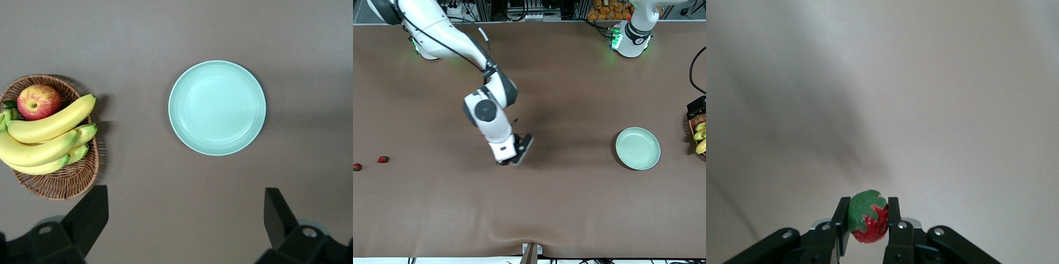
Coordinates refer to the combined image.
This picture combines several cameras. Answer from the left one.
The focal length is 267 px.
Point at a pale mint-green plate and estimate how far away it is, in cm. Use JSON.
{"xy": [216, 107], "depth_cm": 56.3}
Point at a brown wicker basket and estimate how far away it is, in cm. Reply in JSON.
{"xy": [57, 182], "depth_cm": 59.9}
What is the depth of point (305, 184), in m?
0.590
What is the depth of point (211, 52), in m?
0.549
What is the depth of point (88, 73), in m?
0.566
